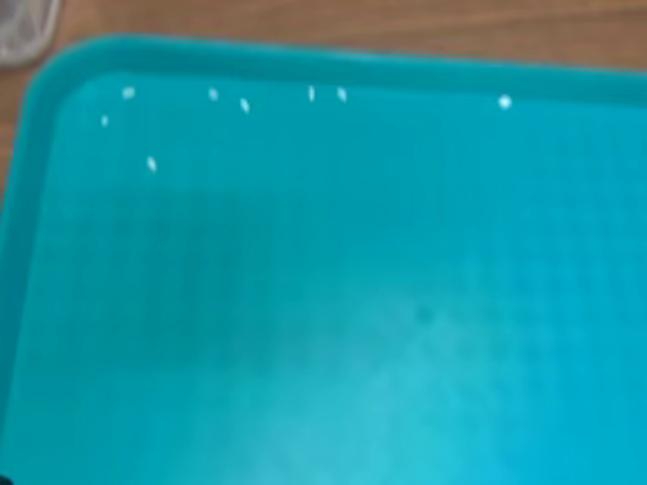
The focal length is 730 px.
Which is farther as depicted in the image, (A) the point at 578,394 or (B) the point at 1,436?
(A) the point at 578,394

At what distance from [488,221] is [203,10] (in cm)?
20.8

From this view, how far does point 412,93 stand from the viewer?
0.42 meters

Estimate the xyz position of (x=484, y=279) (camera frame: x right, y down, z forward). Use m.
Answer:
(0.084, 0.019, 0.376)

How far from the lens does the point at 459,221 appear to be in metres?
0.39

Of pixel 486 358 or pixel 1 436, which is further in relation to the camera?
pixel 486 358

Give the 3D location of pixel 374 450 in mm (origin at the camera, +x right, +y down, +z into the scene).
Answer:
(24, 96, 335)

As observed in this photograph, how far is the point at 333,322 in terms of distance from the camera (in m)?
0.36

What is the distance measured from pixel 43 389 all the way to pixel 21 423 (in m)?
0.02

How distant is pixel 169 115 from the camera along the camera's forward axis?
400mm

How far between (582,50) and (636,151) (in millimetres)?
78

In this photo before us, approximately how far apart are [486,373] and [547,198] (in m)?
0.11

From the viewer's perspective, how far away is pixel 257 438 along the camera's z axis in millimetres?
332

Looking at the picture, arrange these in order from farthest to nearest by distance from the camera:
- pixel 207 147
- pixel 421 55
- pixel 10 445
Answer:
pixel 421 55 → pixel 207 147 → pixel 10 445

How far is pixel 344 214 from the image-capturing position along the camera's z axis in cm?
38.5

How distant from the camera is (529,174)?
407mm

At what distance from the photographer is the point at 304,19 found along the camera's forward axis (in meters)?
0.44

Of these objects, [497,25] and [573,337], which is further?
[497,25]

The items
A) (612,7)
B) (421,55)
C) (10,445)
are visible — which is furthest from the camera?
(612,7)

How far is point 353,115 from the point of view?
41.2cm

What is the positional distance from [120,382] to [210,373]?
4.0 centimetres

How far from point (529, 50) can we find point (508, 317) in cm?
18.0

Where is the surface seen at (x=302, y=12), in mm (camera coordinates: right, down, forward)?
(-12, -138, 443)
